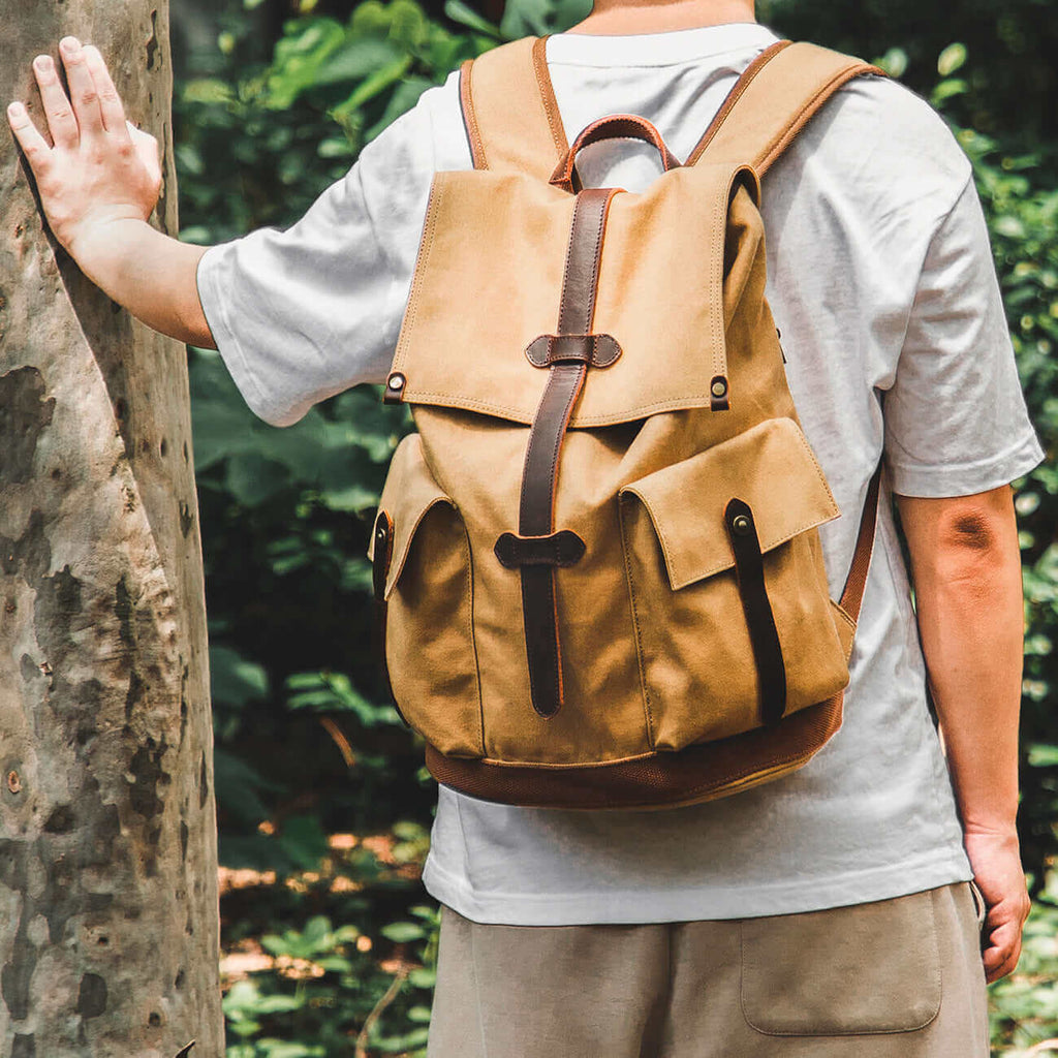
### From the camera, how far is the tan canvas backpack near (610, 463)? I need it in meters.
Roughly 1.463 meters.

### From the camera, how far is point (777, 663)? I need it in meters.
Roughly 1.476 meters.

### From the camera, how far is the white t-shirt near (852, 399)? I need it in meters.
Roughly 1.579 meters.

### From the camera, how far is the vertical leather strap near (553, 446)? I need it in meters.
Roughly 1.456 meters.

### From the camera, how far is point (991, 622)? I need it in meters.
Roughly 1.647 meters.

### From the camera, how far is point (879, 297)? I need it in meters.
Roughly 1.538 meters.

